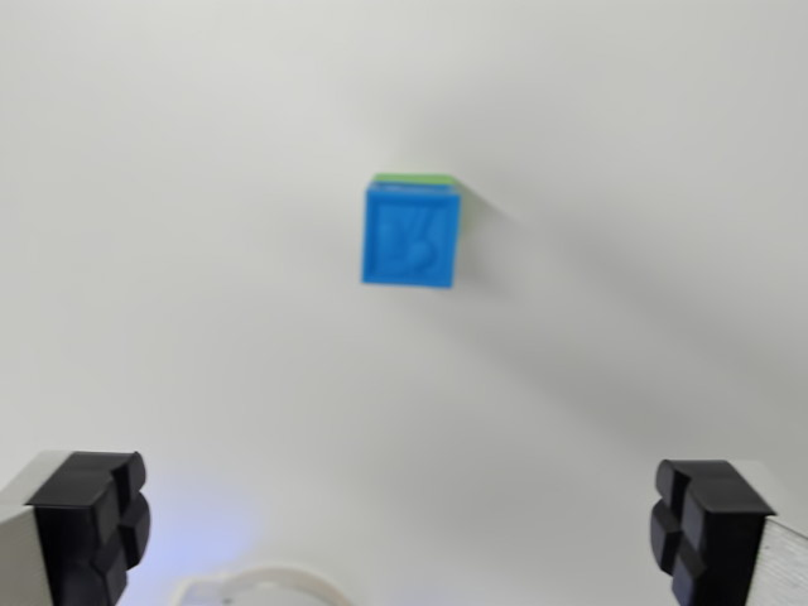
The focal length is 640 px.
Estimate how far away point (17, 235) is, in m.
0.466
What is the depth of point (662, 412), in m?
0.504
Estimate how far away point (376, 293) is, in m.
0.477
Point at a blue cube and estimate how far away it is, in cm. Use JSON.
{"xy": [413, 208], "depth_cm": 35.7}
